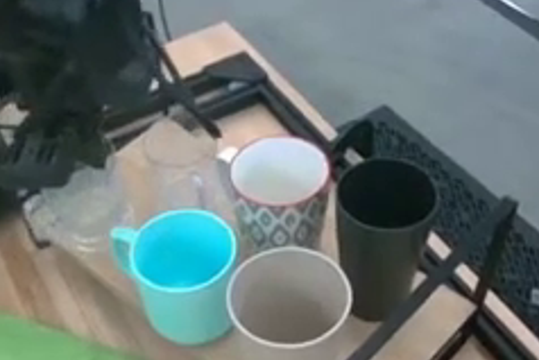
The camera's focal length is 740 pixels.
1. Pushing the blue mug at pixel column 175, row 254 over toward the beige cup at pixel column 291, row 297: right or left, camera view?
right
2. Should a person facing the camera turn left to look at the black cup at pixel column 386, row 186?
yes
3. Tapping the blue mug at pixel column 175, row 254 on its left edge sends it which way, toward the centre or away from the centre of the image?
toward the centre
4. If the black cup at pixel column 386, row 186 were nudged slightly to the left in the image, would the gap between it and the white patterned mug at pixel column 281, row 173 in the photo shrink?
yes
